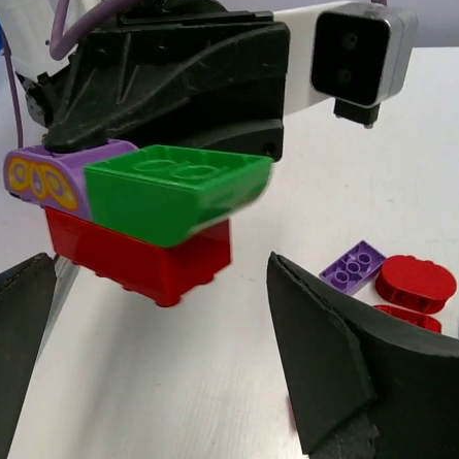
From the lens, the studded red block seen at 151,270 is about 4.7 inches away.
Measured from the camera, the green brick seen at 158,195 is 4.1 inches away.
